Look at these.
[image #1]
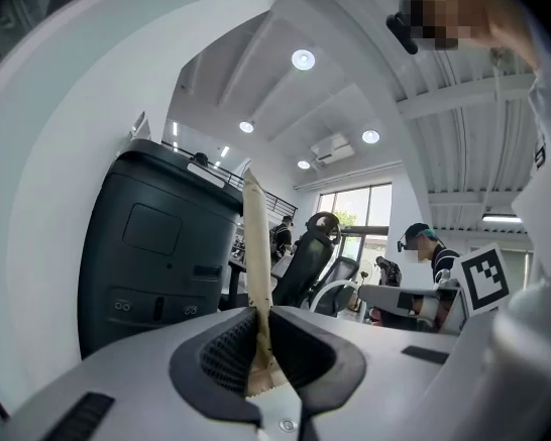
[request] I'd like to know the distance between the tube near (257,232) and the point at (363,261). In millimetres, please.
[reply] about 5006mm
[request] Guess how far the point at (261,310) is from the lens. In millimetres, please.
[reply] about 97mm
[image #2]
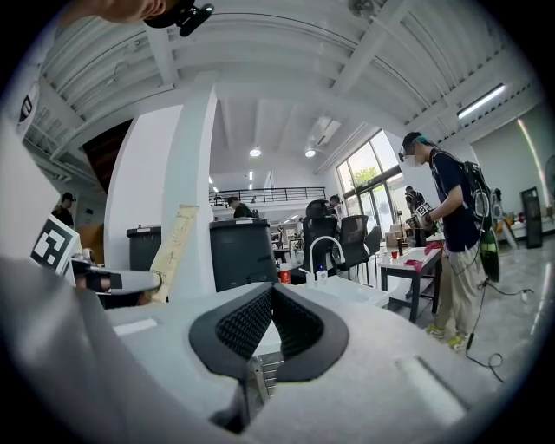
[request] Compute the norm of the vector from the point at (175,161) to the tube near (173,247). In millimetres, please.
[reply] about 722mm
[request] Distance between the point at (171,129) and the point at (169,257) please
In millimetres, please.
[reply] about 2550mm
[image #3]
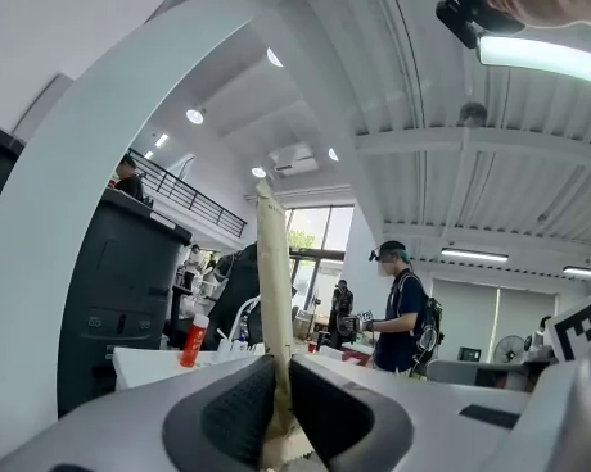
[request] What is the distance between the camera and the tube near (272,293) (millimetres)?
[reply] about 105mm
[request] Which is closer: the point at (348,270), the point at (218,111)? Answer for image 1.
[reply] the point at (348,270)
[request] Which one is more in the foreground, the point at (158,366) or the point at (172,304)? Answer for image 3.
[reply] the point at (158,366)
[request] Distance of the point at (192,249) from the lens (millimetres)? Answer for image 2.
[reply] about 589mm
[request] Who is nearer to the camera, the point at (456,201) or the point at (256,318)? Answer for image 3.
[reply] the point at (256,318)
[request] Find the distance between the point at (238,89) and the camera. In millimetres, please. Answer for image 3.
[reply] about 3992mm
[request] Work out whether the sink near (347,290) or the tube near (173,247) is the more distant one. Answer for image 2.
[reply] the sink
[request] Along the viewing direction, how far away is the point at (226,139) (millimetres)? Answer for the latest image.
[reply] about 5620mm
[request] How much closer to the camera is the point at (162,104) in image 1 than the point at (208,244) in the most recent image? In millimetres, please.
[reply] 4319mm
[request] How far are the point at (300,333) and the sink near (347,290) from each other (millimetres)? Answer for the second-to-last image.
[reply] about 799mm
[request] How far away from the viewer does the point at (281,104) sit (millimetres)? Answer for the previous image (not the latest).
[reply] about 3539mm
